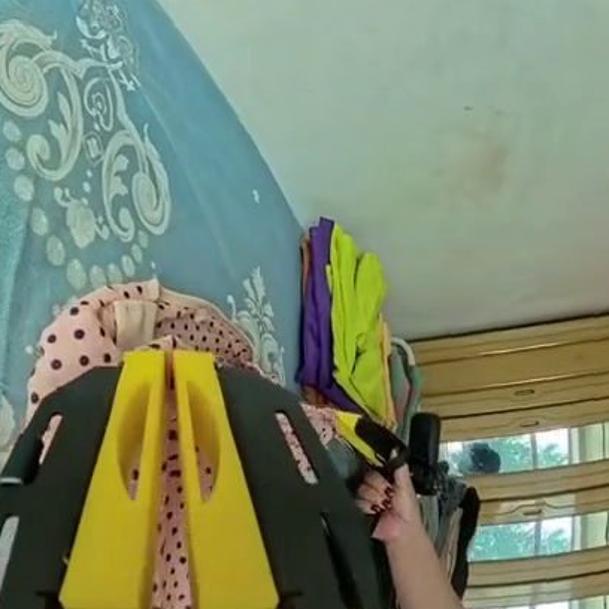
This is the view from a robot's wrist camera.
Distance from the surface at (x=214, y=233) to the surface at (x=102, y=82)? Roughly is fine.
about 10 in
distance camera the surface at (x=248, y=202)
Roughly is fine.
about 28 in
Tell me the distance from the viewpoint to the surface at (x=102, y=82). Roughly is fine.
about 14 in
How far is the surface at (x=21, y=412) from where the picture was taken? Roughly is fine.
about 8 in
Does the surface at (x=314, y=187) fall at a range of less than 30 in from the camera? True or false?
false
